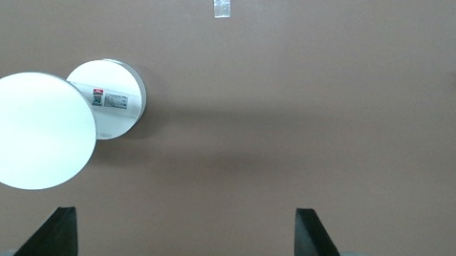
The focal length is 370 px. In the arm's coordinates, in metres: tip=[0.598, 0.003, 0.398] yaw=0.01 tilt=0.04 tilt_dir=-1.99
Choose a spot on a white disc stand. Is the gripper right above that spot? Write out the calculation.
White disc stand: pixel (31, 131)
Going straight down, the gripper lands at: (208, 84)
Error right in the picture: about -0.167 m
Error up in the picture: about -0.011 m
Picture right, in the arm's axes = (cos(yaw), sin(yaw)) = (cos(0.01), sin(0.01)) = (1.000, 0.010)
Picture up, in the arm's axes = (-sin(yaw), cos(yaw)) = (-0.010, 1.000)
Move = error right * picture right + error up * picture up = -0.167 * (1.000, 0.010) + (-0.011) * (-0.010, 1.000) = (-0.167, -0.013) m
Goal = tip + move = (0.598, 0.003) + (-0.167, -0.013) = (0.431, -0.010) m
Length of the move = sqrt((-0.167)^2 + (-0.013)^2) = 0.168 m
Lined up (within 0.02 m)? 0.168 >= 0.02, so no
